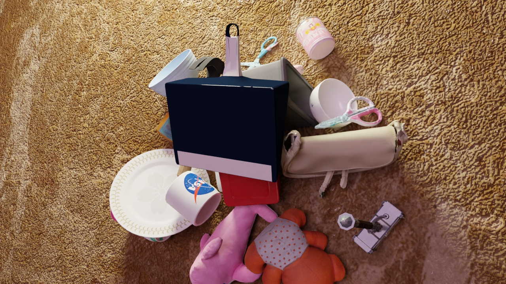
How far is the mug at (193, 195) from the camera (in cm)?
83.9
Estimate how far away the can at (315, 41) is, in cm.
83.2
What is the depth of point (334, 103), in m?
0.74
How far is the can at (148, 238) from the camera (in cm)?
92.8
